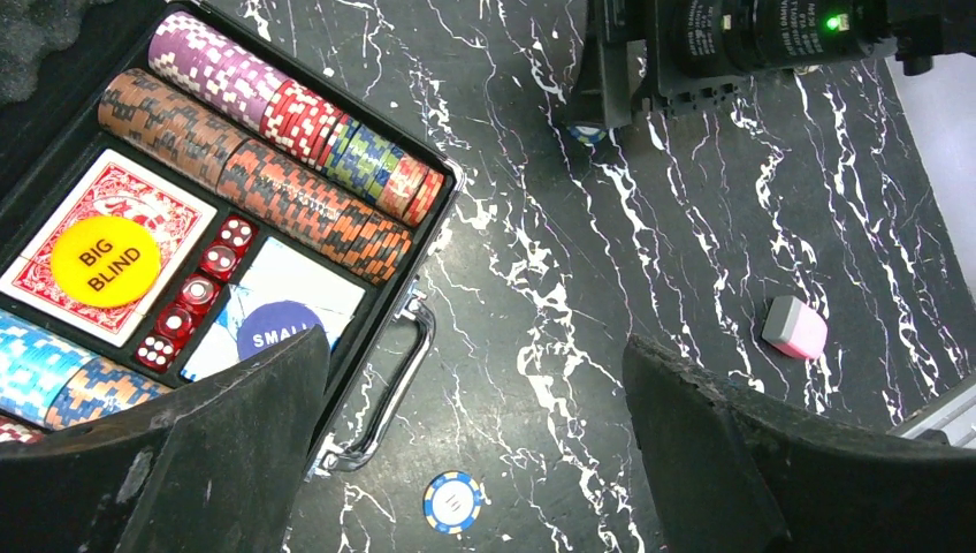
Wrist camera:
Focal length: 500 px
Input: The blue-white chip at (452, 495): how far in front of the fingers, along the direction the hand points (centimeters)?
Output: Approx. 2.1 cm.
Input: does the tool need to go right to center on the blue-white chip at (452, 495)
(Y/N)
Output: N.
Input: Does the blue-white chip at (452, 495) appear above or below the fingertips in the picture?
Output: In the picture, the blue-white chip at (452, 495) is below the fingertips.
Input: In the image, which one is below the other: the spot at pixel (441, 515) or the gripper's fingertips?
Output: The spot at pixel (441, 515) appears below the gripper's fingertips in the image.
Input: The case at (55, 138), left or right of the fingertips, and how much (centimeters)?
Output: Maybe 21.6 cm left.
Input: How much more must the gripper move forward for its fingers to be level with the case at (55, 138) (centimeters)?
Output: About 13.7 cm.
